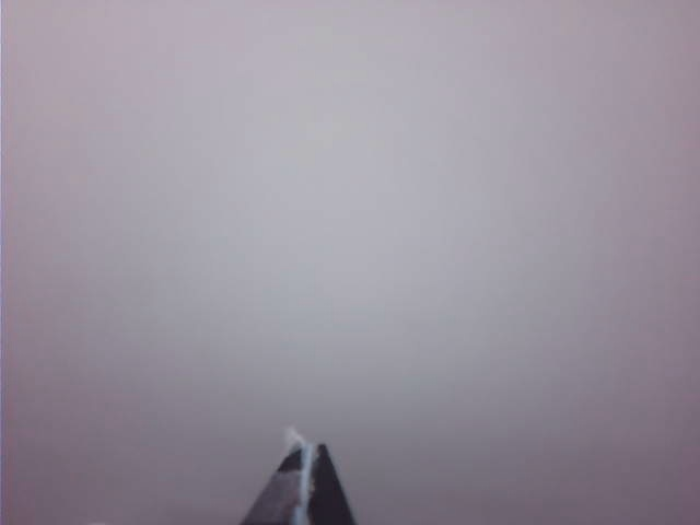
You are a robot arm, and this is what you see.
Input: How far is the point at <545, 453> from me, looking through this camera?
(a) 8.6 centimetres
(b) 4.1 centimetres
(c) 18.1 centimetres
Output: (c) 18.1 centimetres
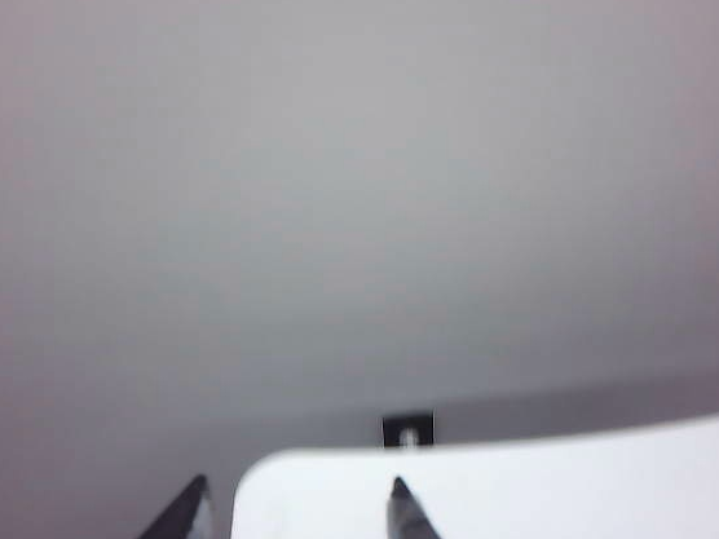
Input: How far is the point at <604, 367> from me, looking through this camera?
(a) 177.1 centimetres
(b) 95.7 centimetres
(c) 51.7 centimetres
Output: (b) 95.7 centimetres
